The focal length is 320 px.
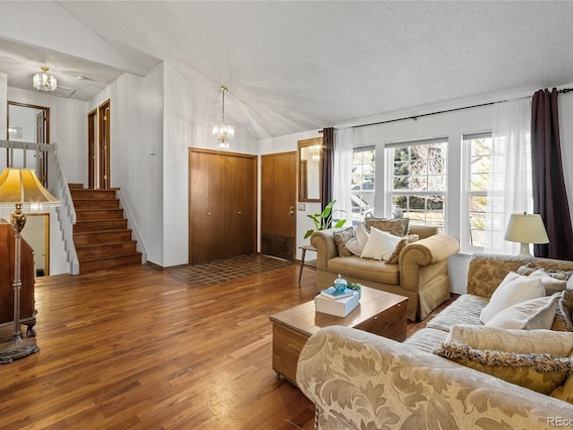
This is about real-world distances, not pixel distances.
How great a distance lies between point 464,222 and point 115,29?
5.40 meters

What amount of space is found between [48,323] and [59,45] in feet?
12.9

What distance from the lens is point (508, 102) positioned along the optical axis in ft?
10.8

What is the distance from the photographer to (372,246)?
11.7 feet

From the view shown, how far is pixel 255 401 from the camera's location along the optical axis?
1.84 meters

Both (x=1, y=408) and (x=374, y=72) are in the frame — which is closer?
(x=1, y=408)

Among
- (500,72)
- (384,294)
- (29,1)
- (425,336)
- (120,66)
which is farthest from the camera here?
(120,66)

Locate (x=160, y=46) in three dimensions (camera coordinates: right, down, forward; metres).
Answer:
(-1.76, -2.36, 4.50)

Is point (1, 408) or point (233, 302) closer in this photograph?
point (1, 408)

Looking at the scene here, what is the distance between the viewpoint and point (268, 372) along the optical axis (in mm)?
2126

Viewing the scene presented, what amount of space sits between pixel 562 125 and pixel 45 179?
7740 mm

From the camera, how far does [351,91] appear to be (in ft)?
13.1

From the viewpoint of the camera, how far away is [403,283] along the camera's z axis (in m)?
3.11

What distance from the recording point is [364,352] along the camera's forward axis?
99 centimetres

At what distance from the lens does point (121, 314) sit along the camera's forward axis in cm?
315

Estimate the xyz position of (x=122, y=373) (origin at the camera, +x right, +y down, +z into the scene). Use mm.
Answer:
(-1080, 1047, 2114)

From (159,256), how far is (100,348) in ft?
9.01

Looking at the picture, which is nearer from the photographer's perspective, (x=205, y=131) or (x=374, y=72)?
(x=374, y=72)

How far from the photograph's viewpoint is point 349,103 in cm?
428

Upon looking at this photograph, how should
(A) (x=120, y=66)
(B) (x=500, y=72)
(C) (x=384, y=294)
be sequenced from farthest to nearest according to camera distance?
(A) (x=120, y=66)
(B) (x=500, y=72)
(C) (x=384, y=294)

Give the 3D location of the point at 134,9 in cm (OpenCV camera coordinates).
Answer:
(-187, -253, 395)

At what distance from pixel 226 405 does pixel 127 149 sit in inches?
213

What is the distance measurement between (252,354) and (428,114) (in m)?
3.43
